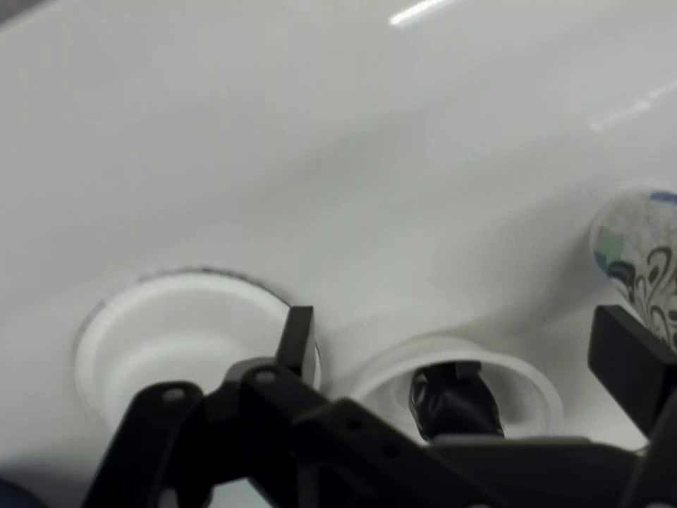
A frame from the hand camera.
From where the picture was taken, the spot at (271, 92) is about 26.4 centimeters away.
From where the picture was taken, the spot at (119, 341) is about 32.3 centimeters away.
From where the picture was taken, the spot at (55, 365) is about 33.6 centimeters away.
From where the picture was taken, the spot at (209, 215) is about 29.4 centimeters away.
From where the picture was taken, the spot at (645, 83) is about 27.6 centimeters away.
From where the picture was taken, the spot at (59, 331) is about 32.4 centimeters away.
